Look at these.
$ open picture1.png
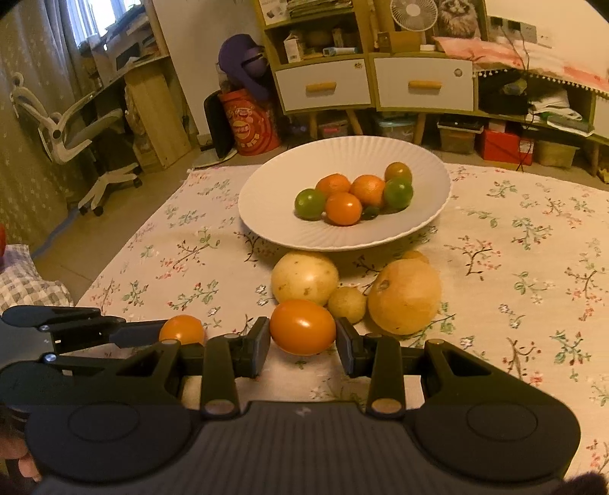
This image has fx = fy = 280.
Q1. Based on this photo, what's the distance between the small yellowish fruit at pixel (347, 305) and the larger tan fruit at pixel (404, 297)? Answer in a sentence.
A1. The direct distance between the small yellowish fruit at pixel (347, 305) and the larger tan fruit at pixel (404, 297) works out to 1.7 inches.

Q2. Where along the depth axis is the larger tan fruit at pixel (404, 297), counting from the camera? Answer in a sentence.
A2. From where the picture was taken, the larger tan fruit at pixel (404, 297) is about 6.4 inches away.

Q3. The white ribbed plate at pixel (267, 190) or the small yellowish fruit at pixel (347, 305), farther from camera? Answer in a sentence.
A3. Ranking the white ribbed plate at pixel (267, 190) and the small yellowish fruit at pixel (347, 305) by depth, the farther comes out as the white ribbed plate.

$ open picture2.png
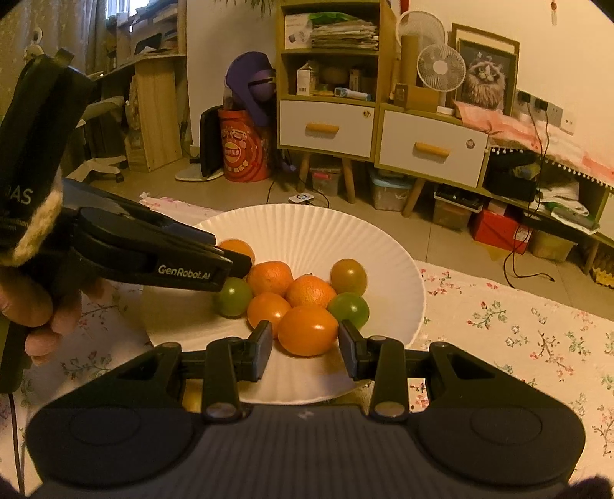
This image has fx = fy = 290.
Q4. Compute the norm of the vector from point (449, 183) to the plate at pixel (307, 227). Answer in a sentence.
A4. As the crow flies, point (449, 183) to the plate at pixel (307, 227) is 31.6 inches.

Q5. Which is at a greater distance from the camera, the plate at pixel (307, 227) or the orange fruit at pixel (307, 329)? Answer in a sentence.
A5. Of the plate at pixel (307, 227) and the orange fruit at pixel (307, 329), the more remote from the camera is the plate.

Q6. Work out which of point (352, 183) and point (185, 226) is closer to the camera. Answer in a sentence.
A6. From the camera's viewpoint, the closer of point (352, 183) and point (185, 226) is point (185, 226).

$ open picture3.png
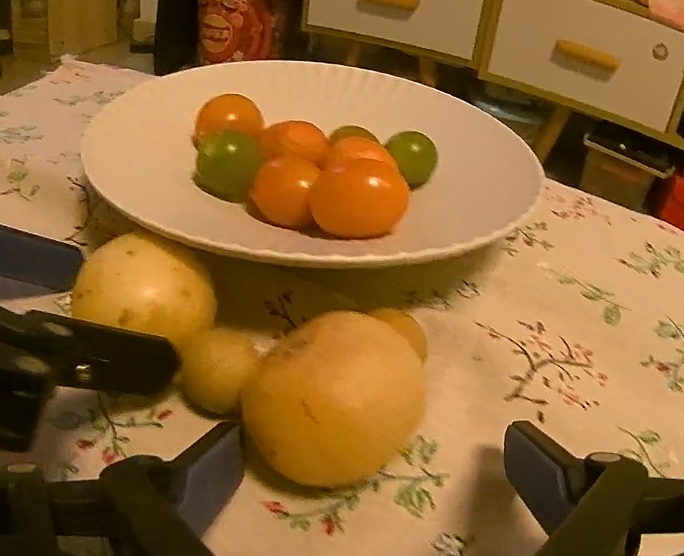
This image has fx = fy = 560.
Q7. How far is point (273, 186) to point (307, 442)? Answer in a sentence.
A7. A string stretched from point (273, 186) to point (307, 442) would measure 5.1 inches.

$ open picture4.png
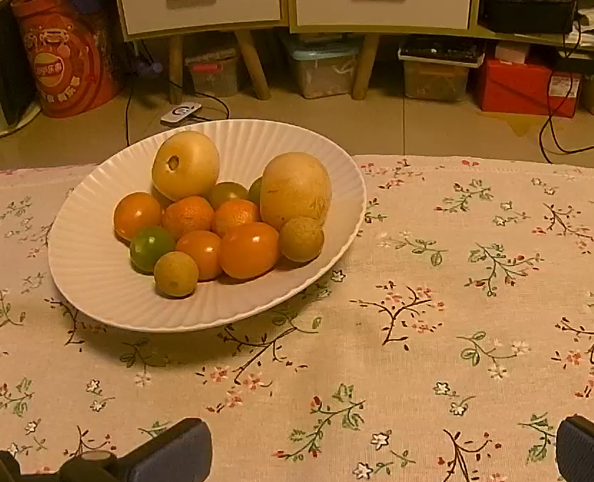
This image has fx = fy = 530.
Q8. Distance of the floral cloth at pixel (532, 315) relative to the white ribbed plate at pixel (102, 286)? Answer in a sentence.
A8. From the white ribbed plate at pixel (102, 286) to the floral cloth at pixel (532, 315) it is 10.2 inches.

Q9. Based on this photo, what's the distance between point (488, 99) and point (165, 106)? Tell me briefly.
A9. Point (488, 99) and point (165, 106) sit about 30.1 inches from each other.

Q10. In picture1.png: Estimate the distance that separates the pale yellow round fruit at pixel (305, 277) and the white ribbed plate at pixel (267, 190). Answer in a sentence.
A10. distance from the pale yellow round fruit at pixel (305, 277) to the white ribbed plate at pixel (267, 190) is roughly 5.4 inches

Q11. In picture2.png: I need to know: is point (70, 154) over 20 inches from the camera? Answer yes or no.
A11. yes

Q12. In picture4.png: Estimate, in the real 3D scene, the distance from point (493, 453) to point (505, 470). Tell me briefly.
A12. From point (493, 453) to point (505, 470) it is 0.5 inches.

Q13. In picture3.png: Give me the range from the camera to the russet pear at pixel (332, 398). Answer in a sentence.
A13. As far as I can tell, the russet pear at pixel (332, 398) is 5.3 inches from the camera.

